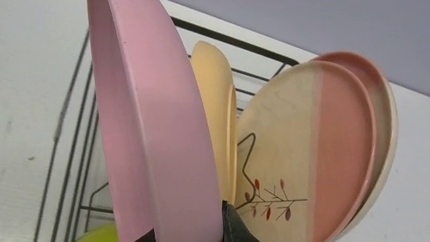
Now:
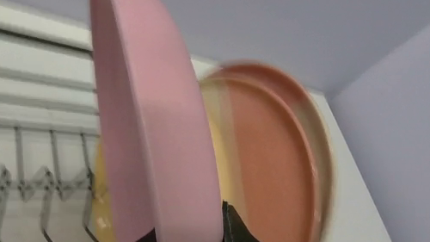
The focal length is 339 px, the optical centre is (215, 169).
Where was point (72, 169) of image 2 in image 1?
hidden
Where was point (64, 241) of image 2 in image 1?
hidden
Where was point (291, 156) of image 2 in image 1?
[359, 127]
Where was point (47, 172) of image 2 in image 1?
hidden
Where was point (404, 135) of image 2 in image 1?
out of view
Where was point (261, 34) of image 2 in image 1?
[380, 35]
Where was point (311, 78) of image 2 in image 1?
out of view
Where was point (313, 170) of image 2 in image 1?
[374, 139]
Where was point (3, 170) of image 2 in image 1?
hidden
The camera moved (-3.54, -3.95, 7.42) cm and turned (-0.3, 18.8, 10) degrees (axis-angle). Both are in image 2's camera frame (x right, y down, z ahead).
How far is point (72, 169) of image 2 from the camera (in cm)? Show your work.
Match in image 1: hidden, so can't triangulate
Depth by eye: about 34.2 cm
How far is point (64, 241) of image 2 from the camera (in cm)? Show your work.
Match in image 1: hidden, so can't triangulate
Depth by eye: about 30.7 cm
